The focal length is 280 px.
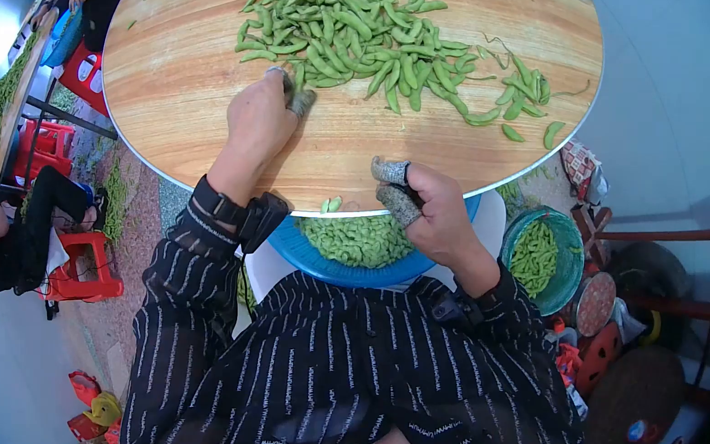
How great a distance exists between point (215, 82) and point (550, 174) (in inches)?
49.96

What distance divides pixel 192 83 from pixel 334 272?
1.220 feet

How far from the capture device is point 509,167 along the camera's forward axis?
0.30 m

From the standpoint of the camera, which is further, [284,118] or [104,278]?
[104,278]

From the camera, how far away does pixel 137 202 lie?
3.690 ft

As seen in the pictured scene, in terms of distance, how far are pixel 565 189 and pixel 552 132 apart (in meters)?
1.01

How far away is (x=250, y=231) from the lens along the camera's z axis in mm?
274

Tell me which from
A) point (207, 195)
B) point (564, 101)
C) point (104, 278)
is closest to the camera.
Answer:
point (207, 195)

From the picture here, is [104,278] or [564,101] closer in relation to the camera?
[564,101]

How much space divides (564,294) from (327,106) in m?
0.86

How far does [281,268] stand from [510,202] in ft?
3.08

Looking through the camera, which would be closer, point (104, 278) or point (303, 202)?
point (303, 202)

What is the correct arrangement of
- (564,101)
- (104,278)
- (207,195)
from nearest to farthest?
(207,195)
(564,101)
(104,278)

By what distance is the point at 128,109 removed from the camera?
325 mm

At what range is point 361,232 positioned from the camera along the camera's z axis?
0.49 metres

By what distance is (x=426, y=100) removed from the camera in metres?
0.30

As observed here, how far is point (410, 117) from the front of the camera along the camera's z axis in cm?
30.2

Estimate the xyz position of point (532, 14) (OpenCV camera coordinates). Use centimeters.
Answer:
(30.3, -32.9, 29.4)

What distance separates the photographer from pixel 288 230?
1.629 ft

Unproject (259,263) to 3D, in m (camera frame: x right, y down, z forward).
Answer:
(-0.186, 0.084, 0.526)

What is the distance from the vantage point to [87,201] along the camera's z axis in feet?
3.47

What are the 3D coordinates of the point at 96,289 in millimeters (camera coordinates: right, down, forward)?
(-1422, 432, 1014)

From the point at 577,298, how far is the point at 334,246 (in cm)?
90.6
